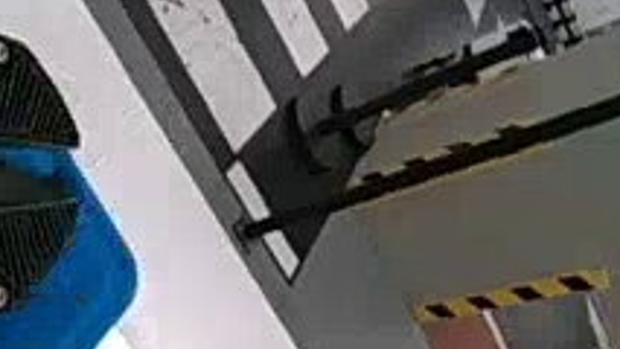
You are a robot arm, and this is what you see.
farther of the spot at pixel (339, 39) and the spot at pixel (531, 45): the spot at pixel (339, 39)
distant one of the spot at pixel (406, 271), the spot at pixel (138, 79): the spot at pixel (406, 271)
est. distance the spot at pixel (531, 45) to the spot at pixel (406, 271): 3.5 ft
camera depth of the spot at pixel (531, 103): 8.2 ft
